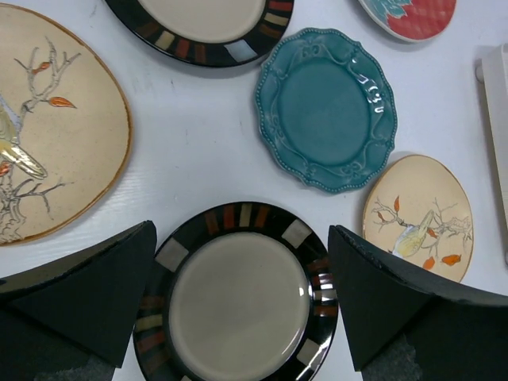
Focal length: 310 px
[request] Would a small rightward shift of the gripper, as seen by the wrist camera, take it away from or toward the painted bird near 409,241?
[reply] toward
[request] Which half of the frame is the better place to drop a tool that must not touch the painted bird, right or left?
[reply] left
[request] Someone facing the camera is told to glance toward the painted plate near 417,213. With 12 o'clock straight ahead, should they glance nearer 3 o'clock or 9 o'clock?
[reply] 9 o'clock
